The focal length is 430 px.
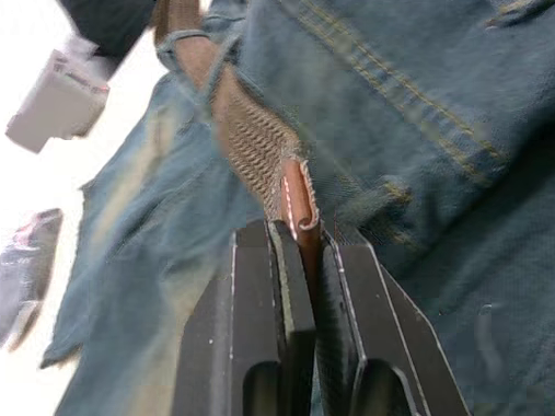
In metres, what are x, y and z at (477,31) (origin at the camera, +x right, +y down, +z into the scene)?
(0.068, -0.060, 0.151)

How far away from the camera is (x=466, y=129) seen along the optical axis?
132 mm

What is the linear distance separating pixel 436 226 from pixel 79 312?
0.325m

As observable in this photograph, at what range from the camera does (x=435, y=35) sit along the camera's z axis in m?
0.165

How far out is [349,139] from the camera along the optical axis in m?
0.169

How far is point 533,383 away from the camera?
10.3cm

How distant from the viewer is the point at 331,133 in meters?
0.177

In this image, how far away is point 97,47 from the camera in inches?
36.06

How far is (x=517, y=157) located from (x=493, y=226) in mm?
21

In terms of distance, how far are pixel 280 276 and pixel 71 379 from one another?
29.4 cm

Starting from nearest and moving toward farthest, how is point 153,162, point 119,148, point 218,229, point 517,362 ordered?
point 517,362 < point 218,229 < point 153,162 < point 119,148

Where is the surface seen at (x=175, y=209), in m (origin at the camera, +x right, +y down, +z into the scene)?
(-0.069, 0.001, 0.289)

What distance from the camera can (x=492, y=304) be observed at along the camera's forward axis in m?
0.117

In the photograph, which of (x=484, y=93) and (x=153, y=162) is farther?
(x=153, y=162)

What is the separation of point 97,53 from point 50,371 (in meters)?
0.757

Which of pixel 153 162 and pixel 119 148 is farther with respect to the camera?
pixel 119 148

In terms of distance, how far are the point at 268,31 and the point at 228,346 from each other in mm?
208

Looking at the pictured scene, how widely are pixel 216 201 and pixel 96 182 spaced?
32.8cm

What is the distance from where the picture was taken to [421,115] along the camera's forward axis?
0.485 ft

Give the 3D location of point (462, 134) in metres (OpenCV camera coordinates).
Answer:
(0.056, -0.022, 0.133)

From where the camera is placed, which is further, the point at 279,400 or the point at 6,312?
the point at 6,312

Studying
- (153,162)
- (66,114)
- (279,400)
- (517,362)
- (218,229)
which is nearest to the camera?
(279,400)

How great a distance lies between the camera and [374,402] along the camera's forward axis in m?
0.061
